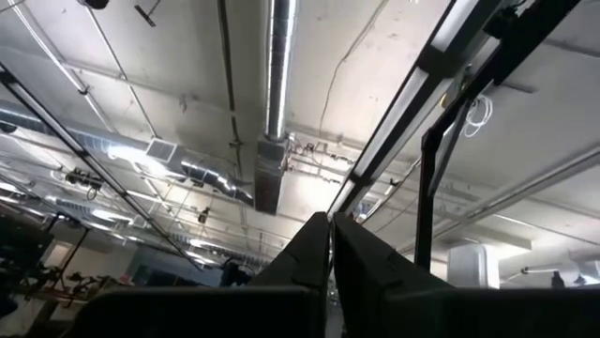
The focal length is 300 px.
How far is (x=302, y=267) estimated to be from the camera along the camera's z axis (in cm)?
6.6

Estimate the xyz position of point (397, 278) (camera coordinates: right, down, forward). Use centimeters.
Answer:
(1.9, 2.1, 6.1)

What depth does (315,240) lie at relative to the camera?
0.081 meters

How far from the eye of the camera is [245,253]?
419.3 cm

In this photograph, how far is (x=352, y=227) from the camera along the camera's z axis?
9.0cm

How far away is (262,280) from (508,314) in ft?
0.136

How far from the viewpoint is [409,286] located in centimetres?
5.8

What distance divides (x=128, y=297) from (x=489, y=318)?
1.69 inches

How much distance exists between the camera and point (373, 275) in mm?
63

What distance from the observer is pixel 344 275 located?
84 mm

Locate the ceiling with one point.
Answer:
(314, 192)

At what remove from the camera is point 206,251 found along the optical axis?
415.8 centimetres

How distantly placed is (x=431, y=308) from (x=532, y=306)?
0.011m

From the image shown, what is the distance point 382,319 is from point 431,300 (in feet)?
0.068

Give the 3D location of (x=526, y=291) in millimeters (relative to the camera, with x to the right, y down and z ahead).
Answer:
(27, 14, 36)
